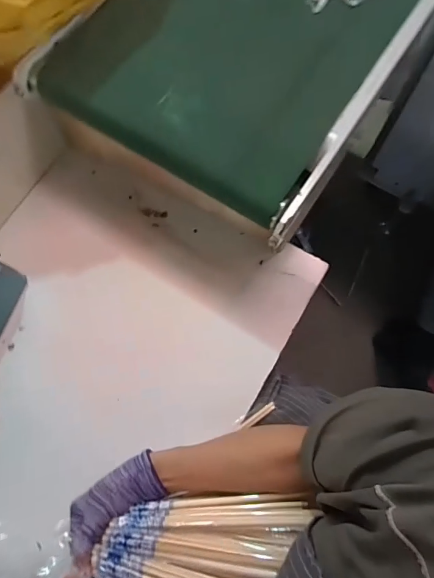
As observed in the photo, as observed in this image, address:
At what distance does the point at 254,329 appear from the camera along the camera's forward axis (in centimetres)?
55.0

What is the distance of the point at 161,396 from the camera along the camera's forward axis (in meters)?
0.505

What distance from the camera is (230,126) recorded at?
49.8 cm

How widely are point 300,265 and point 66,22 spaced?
485 millimetres

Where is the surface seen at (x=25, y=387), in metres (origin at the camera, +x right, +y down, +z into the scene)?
(-0.288, 0.150, 0.542)

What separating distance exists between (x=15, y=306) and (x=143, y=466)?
0.339 metres

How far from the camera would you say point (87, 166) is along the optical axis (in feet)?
2.113

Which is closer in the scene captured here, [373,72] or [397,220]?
[373,72]

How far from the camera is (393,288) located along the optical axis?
114.9 centimetres

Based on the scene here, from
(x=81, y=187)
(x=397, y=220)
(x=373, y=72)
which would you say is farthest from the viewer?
(x=397, y=220)

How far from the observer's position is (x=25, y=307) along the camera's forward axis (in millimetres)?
577

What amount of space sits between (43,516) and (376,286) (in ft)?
3.475

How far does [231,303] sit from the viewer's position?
56.5cm

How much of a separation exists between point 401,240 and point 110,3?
3.075 feet

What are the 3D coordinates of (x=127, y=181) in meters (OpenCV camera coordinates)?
(-0.151, -0.179, 0.640)

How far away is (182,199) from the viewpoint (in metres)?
0.624

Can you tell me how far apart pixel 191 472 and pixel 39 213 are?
47.3 cm

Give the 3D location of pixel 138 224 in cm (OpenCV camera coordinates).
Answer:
(-12.9, -10.5, 62.0)

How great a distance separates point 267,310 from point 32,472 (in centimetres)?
41.6

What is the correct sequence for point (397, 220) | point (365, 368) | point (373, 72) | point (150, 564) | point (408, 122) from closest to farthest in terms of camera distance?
point (150, 564) → point (373, 72) → point (408, 122) → point (365, 368) → point (397, 220)

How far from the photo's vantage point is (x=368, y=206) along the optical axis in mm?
1129

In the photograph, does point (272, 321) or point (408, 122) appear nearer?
point (272, 321)

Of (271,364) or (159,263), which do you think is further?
(159,263)
